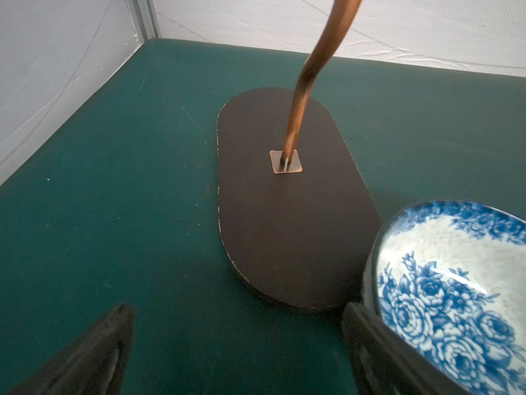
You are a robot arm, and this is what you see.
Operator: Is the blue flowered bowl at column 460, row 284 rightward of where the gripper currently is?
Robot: yes
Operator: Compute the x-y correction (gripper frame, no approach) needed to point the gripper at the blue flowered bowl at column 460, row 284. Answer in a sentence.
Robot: It's 135mm right and 20mm down.
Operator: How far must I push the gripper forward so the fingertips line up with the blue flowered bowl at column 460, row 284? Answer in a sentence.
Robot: The blue flowered bowl at column 460, row 284 is 34mm ahead.
